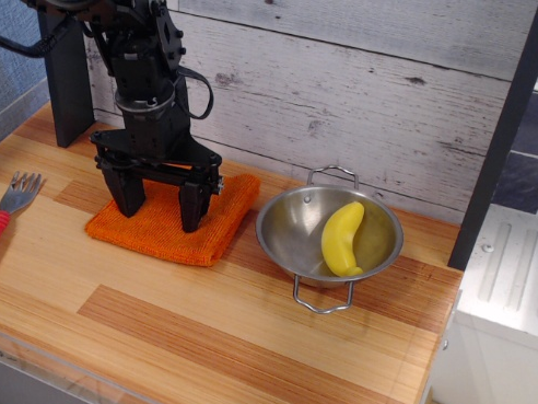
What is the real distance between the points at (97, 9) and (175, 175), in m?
0.148
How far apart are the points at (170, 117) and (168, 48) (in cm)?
5.2
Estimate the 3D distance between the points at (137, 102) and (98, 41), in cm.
4.5
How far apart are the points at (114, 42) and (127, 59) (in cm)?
1.8
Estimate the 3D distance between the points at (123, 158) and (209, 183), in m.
0.074
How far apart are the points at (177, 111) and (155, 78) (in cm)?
4.5
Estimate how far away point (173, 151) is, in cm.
46.6
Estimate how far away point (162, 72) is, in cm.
43.0
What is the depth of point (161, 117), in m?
0.444
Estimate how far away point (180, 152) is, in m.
0.464
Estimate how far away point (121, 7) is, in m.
0.352
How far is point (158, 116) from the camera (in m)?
0.440
